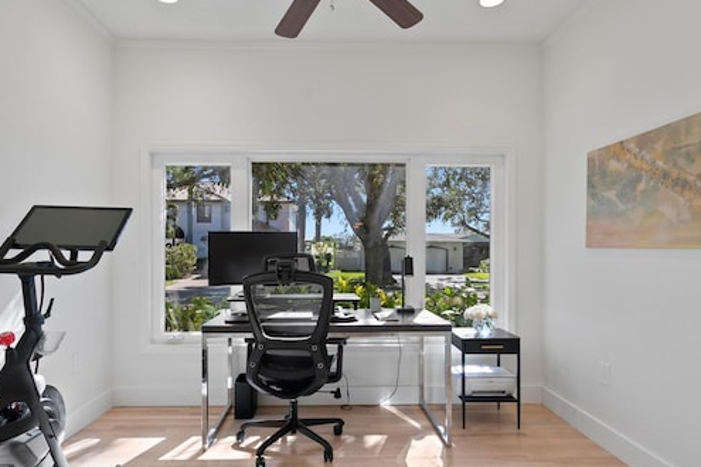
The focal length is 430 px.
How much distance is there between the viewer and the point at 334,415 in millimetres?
3136

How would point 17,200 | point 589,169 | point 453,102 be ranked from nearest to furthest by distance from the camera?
point 17,200 → point 589,169 → point 453,102

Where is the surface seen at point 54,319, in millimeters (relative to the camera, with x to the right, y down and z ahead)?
(-1858, 539, 2619)

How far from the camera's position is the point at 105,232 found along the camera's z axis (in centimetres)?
207

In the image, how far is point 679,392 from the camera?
2141 mm

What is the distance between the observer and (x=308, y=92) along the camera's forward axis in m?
3.42

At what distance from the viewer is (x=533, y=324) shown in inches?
136

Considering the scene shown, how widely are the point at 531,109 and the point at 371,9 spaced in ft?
5.02

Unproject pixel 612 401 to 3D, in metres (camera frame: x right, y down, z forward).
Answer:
(1.60, 1.03, 2.61)

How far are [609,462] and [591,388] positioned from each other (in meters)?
0.47

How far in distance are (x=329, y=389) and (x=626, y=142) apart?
8.65 ft

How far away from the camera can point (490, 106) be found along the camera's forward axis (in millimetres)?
3483

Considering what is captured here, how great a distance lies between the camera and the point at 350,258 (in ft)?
11.7

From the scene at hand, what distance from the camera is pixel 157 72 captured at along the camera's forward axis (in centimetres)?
336

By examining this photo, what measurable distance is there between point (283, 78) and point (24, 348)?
2503 mm

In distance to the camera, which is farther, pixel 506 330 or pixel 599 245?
pixel 506 330

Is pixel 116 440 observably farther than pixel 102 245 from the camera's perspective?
Yes

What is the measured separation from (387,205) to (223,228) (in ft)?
4.50

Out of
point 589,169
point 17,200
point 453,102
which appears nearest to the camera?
point 17,200

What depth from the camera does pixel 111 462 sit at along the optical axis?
2.43 meters

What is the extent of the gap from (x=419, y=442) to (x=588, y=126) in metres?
2.37

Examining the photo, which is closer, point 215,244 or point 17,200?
point 17,200

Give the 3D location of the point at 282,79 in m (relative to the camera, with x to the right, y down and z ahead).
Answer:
(-0.54, -1.21, 3.41)
